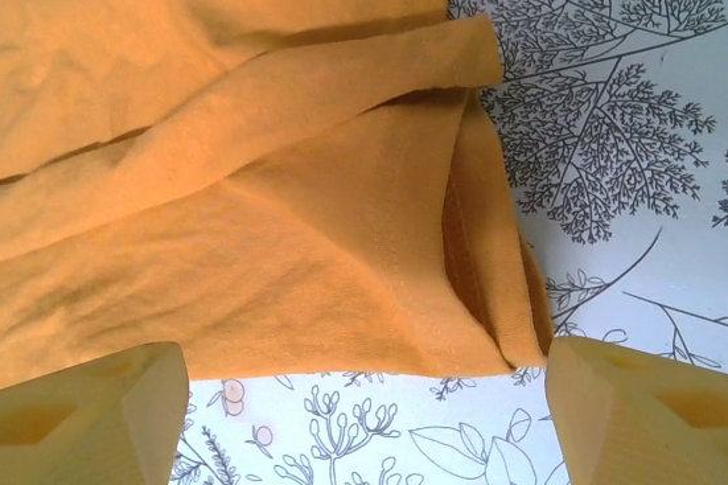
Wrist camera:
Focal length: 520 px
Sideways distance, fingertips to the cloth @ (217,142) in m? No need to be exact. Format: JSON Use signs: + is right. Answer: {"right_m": -0.05}
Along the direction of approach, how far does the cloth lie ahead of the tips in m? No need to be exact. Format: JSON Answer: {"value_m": 0.11}
